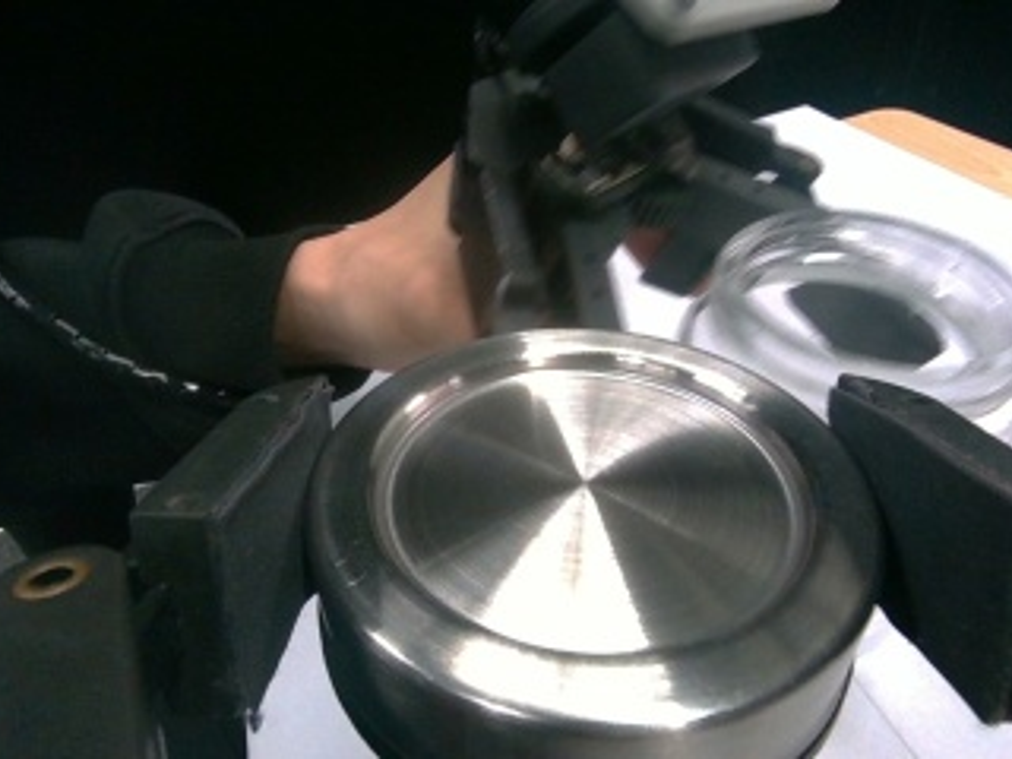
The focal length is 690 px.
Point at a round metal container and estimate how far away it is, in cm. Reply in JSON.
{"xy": [596, 548], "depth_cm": 7.6}
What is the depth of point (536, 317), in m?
0.149
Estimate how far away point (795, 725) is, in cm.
6.7
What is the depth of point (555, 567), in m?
0.074
